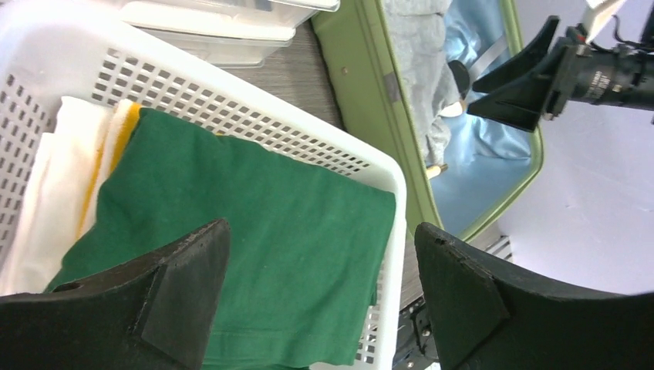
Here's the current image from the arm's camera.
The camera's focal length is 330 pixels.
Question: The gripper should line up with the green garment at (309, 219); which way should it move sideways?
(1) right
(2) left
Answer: (2) left

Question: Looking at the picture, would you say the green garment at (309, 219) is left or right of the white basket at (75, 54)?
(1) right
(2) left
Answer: (1) right

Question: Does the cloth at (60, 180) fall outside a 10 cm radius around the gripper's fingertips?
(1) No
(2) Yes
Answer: (2) Yes

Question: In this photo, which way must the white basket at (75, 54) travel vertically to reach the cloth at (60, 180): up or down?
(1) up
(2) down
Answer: (2) down

